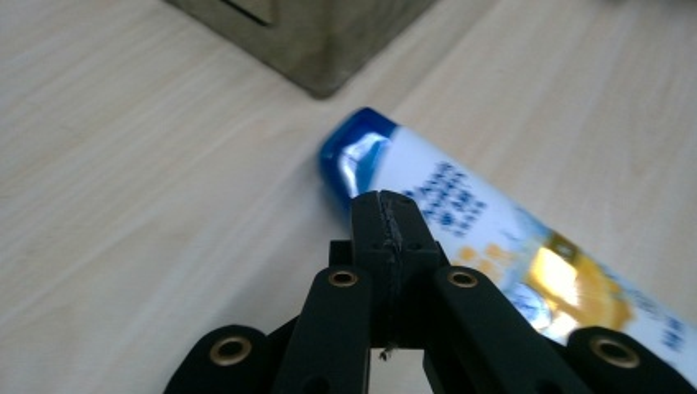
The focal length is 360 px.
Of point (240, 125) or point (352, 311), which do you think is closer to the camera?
point (352, 311)

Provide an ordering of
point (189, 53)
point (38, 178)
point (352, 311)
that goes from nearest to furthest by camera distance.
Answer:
point (352, 311) < point (38, 178) < point (189, 53)

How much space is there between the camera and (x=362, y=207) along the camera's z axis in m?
0.098

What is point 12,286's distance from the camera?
0.490 feet

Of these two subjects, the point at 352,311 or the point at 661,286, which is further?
the point at 661,286

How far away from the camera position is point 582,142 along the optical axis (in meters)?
0.212

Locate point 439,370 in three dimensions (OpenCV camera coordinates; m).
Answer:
(0.018, 0.034, 0.069)

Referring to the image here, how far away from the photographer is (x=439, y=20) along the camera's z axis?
25.3 cm

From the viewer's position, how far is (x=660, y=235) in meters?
0.188

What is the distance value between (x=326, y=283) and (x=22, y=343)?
14.8 cm

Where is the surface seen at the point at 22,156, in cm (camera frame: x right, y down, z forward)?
(-16.3, -2.0, 17.7)

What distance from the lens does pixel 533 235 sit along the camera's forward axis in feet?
0.465

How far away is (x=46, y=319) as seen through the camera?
0.145m

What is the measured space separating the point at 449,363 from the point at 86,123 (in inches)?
8.37

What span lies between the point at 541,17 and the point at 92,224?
31.9 cm

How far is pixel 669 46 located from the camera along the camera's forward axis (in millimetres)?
261

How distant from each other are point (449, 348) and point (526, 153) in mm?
171

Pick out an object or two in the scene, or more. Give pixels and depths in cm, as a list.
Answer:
- bin [321, 50]: 17.7 cm
- blue cap [354, 155]: 15.8 cm
- bottle [508, 247]: 13.9 cm
